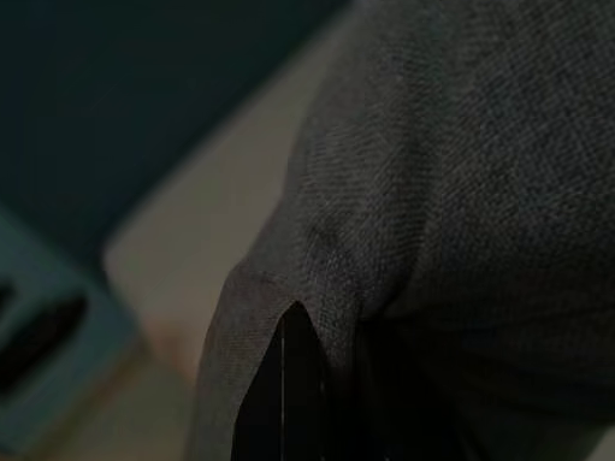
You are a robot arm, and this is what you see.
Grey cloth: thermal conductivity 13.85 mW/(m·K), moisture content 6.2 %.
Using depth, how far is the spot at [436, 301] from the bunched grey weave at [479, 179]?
2.6 centimetres
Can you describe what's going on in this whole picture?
A dim, close-up view shows folded grey material filling the right side, with the dark tips of a gripper at the bottom touching or close to it. Behind it, the background is blurry, with a pale shape, a dark teal area at the upper left and a bluish area with dark marks at the lower left.
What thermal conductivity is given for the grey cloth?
The grey cloth's thermal conductivity is given as 13.85 mW/(m·K).
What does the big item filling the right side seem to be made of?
It seems to be made of a woven grey fabric.
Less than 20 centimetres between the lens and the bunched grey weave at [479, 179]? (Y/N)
Y
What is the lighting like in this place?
Dim and shadowy
